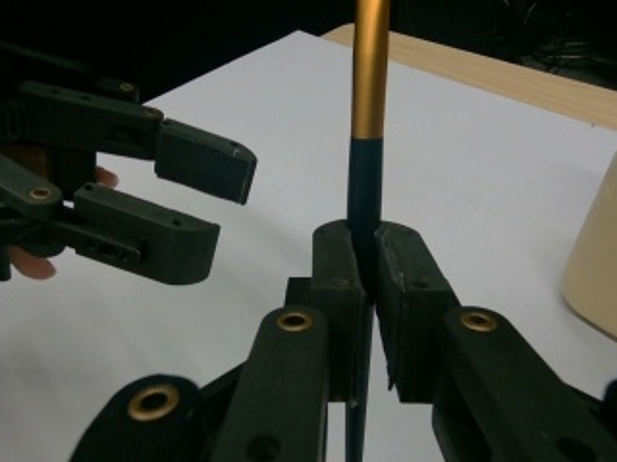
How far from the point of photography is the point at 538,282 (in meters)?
0.252

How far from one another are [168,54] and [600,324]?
1.259 meters

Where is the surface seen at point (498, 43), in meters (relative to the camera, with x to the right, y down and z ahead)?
(0.743, -0.736, 1.597)

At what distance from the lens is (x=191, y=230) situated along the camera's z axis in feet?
0.402

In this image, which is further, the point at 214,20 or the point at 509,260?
the point at 214,20

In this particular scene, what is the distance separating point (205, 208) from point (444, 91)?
0.265 m

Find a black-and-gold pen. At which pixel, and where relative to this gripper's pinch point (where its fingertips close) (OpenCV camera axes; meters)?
(367, 106), offset (-0.003, -0.030, -0.034)

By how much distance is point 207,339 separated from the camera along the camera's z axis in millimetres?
265

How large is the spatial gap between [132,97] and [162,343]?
0.157m

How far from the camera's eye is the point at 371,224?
8.3 centimetres

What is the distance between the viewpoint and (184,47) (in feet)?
4.041

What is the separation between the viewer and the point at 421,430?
206 mm

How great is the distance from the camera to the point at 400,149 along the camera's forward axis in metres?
0.367

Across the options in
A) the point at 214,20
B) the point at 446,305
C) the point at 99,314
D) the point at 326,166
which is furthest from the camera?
the point at 214,20

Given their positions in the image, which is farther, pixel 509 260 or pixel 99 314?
pixel 99 314

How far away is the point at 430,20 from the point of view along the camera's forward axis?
4.968 feet

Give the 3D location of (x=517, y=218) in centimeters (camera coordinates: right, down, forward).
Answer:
(14.8, -0.9, 28.9)

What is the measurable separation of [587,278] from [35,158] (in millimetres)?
259
